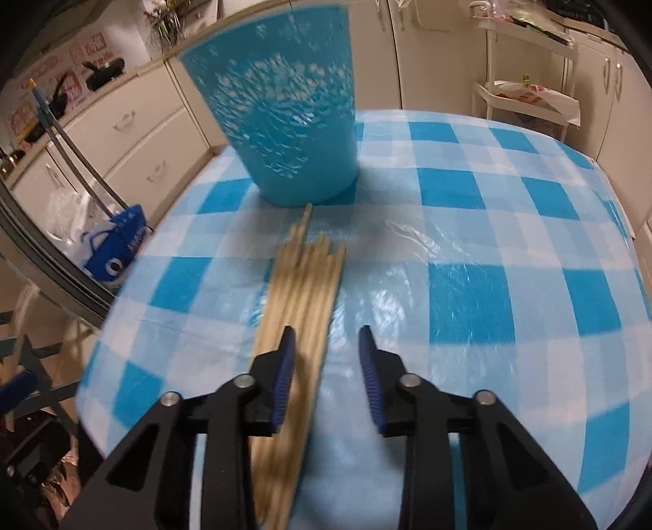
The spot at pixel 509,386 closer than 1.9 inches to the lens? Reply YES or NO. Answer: NO
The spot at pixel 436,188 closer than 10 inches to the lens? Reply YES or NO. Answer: YES
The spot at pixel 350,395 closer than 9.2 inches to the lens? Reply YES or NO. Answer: YES
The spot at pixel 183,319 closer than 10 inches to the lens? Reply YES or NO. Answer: YES
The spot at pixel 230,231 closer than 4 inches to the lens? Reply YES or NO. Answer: NO
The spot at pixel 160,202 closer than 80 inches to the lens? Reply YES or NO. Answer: YES
